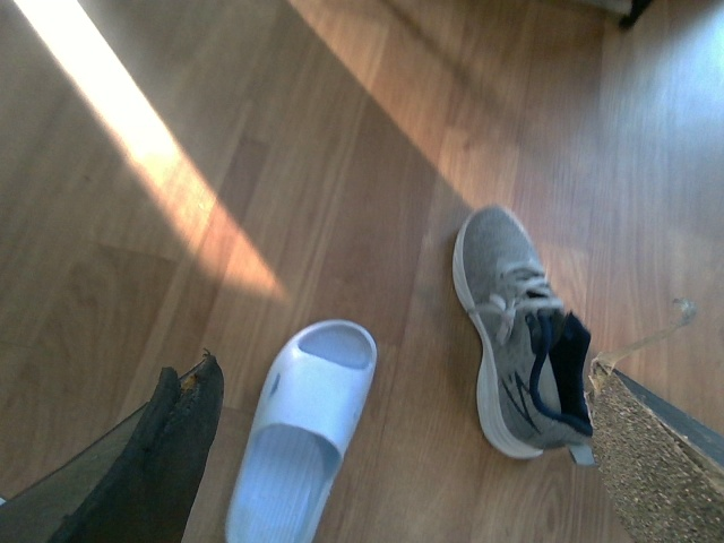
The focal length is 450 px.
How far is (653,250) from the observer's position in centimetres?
56.9

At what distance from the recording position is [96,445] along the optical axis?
0.236ft

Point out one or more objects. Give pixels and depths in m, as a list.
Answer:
- pale blue slide sandal (296, 430): 0.446 m

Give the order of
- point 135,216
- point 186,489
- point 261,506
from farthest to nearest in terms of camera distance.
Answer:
point 135,216 > point 261,506 > point 186,489

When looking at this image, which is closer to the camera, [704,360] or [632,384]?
[632,384]

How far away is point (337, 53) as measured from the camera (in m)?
0.61

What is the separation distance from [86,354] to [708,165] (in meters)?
0.82

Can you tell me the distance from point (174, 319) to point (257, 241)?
12.8 centimetres

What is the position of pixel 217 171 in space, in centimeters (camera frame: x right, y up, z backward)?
(-17.8, 13.2, -55.7)

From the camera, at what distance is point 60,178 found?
1.755ft

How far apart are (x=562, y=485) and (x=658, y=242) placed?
0.33m

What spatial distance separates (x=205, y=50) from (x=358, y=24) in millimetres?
213

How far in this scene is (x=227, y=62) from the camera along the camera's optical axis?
0.60 metres

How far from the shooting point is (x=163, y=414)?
0.257 feet

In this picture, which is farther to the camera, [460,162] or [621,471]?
[460,162]

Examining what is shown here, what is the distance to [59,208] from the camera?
52.4cm

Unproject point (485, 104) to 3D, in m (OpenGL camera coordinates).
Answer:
(0.168, 0.234, -0.608)

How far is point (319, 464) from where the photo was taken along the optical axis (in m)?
0.44
